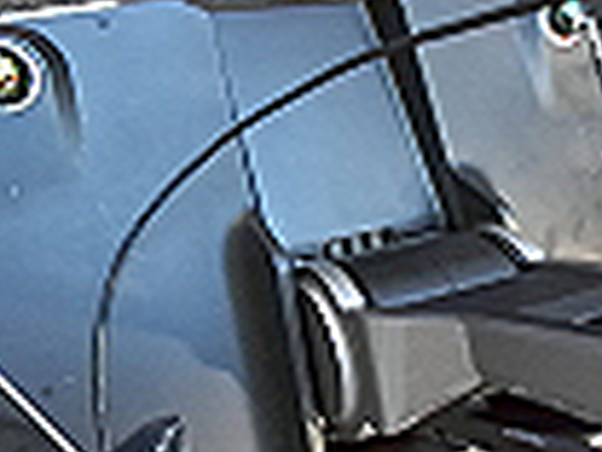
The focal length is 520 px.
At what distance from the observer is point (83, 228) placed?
1.195 feet

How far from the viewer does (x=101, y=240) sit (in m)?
0.367

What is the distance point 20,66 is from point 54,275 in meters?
0.156

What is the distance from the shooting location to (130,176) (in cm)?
37.8

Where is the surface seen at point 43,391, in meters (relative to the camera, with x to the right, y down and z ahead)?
(-0.181, 0.117, 0.349)

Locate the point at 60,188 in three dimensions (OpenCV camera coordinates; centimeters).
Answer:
(-17.5, -2.8, 36.3)

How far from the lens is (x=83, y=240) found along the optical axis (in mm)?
363

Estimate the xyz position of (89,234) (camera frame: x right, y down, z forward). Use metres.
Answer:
(-0.154, 0.006, 0.365)

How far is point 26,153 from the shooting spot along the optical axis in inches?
14.11

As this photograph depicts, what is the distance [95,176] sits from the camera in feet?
1.216

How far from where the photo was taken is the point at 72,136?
369 millimetres

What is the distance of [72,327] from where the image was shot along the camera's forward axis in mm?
358

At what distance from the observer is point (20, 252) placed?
0.350 meters
